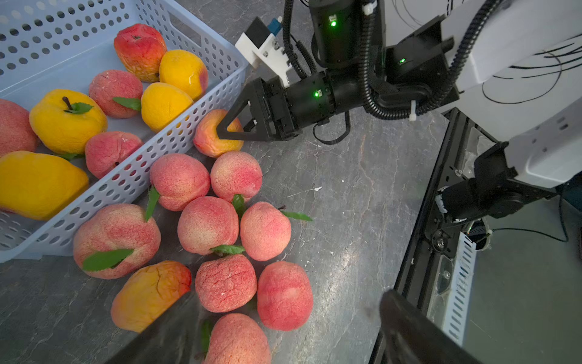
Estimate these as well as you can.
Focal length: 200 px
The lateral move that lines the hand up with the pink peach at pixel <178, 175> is 0.13 m left.
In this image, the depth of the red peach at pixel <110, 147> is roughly 0.24 m.
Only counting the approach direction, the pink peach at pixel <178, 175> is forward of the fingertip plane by 0.16 m.
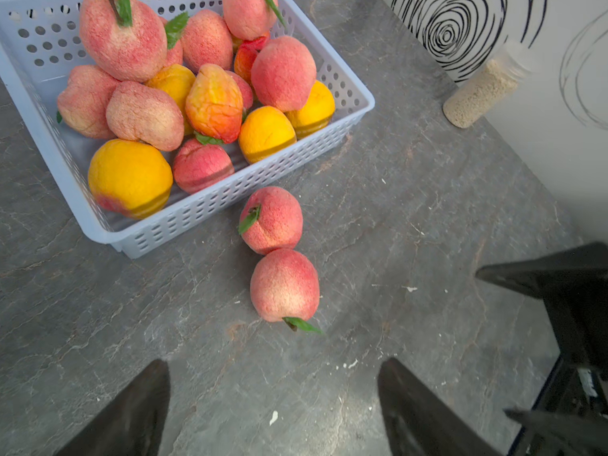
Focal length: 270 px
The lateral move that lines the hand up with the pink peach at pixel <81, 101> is 0.18 m left.
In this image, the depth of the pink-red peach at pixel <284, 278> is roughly 0.23 m.
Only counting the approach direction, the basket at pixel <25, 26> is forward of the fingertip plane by 0.26 m.
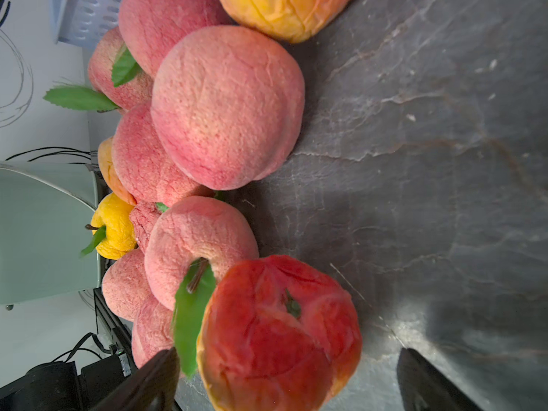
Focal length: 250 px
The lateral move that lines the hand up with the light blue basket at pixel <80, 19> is 0.16 m left.
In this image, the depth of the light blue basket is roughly 0.19 m.
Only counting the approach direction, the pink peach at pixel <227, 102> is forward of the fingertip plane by 0.04 m.
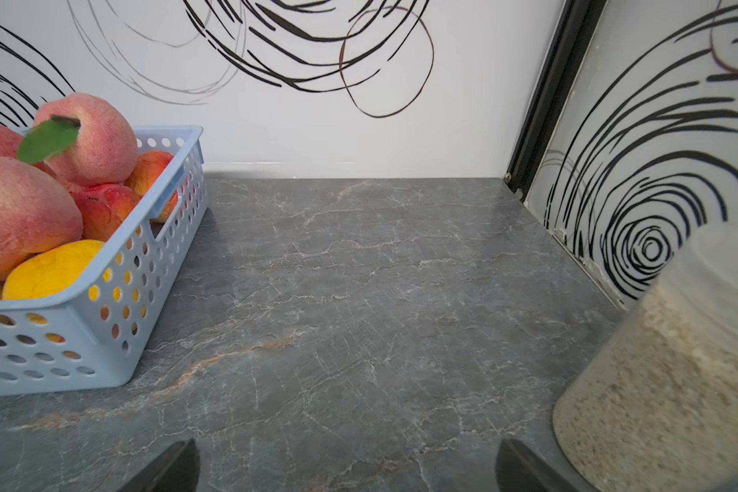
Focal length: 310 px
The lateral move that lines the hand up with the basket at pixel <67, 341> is 0.15 m left.
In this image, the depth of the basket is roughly 0.17 m.
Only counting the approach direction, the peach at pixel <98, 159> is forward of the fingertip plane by 0.20 m.
